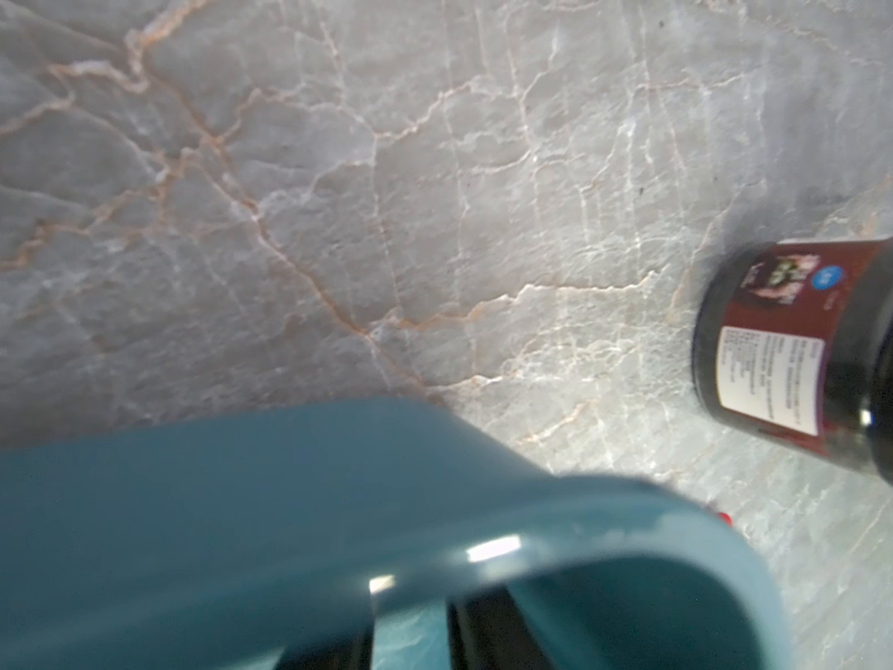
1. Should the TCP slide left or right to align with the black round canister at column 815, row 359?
Right.
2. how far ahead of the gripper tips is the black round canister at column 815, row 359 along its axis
Approximately 29 mm.
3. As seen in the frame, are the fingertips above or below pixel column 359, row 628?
Above.
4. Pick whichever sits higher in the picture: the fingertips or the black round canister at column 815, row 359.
The black round canister at column 815, row 359.
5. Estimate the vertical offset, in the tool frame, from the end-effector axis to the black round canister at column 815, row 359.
Up 33 mm.
